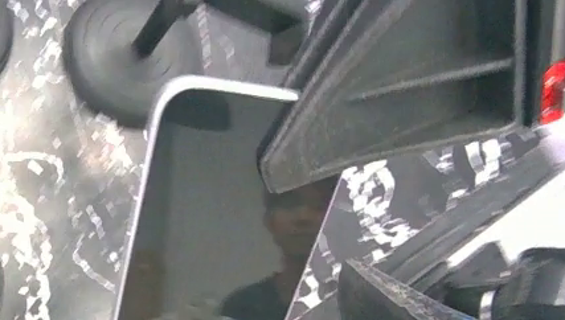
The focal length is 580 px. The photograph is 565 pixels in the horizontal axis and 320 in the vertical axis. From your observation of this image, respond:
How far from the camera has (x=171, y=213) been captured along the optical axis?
7.42 inches

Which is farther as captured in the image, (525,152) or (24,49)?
(525,152)

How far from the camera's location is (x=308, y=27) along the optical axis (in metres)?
0.293

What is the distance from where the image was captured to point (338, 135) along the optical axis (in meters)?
0.192

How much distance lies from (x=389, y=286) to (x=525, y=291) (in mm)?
377

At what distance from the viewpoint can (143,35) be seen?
0.413 m

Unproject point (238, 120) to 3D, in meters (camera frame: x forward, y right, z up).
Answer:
(0.184, -0.014, 0.012)

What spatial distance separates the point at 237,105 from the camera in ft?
0.595

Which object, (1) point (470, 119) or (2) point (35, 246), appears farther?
(2) point (35, 246)

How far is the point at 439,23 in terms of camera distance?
185 mm

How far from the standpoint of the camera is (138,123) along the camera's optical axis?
434 mm

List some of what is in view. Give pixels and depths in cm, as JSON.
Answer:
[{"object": "phone", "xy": [216, 266], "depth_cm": 20.5}]

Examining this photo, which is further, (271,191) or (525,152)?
(525,152)

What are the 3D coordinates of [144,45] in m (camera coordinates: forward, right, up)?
(0.420, -0.102, 0.085)

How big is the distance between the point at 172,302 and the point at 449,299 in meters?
0.392

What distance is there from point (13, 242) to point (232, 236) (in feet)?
0.770

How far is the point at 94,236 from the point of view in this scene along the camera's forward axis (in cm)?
39.9

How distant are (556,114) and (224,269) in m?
0.117
